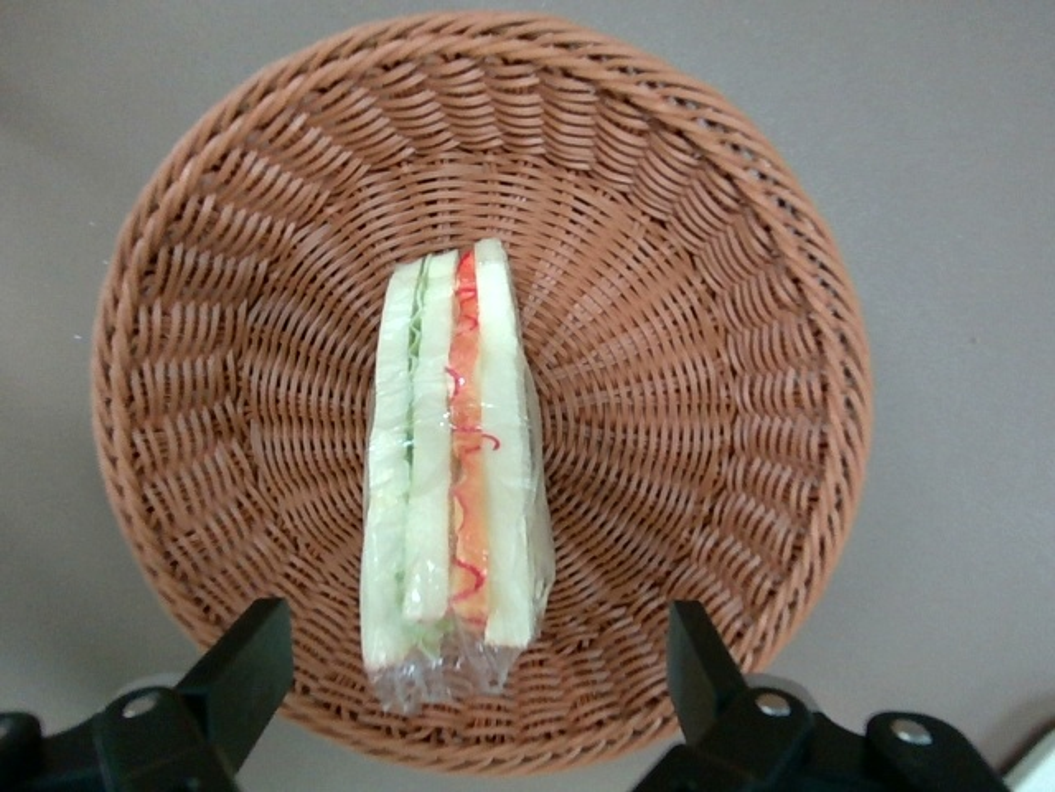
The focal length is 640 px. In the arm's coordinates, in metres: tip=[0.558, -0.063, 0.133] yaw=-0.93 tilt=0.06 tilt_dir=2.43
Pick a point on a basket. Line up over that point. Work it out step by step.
Basket: at (711, 330)
Spot straight below the gripper: (491, 583)
Gap right in the image ≈ 0.082 m
Gap up in the image ≈ 0.063 m
Image right, in the arm's axes = (cos(yaw), sin(yaw)) = (cos(-0.93), sin(-0.93)) = (0.598, -0.802)
Image up, in the arm's axes = (-sin(yaw), cos(yaw)) = (0.802, 0.598)
Move = gap right × image right + gap up × image up = 0.082 × (0.598, -0.802) + 0.063 × (0.802, 0.598) = (0.100, -0.028) m
Goal = tip + move = (0.558, -0.063) + (0.100, -0.028) = (0.658, -0.091) m
Distance to move = √(0.100² + (-0.028)²) = 0.104 m
Lined up already (within 0.02 m)? 0.104 ≥ 0.02, so no
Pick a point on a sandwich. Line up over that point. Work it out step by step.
Sandwich: at (447, 480)
Spot straight below the gripper: (491, 583)
Gap right in the image ≈ -0.014 m
Gap up in the image ≈ 0.024 m
Image right, in the arm's axes = (cos(yaw), sin(yaw)) = (cos(-0.93), sin(-0.93)) = (0.598, -0.802)
Image up, in the arm's axes = (-sin(yaw), cos(yaw)) = (0.802, 0.598)
Move = gap right × image right + gap up × image up = -0.014 × (0.598, -0.802) + 0.024 × (0.802, 0.598) = (0.011, 0.026) m
Goal = tip + move = (0.558, -0.063) + (0.011, 0.026) = (0.569, -0.037) m
Distance to move = √(0.011² + 0.026²) = 0.028 m
Lined up already (within 0.02 m)? 0.028 ≥ 0.02, so no
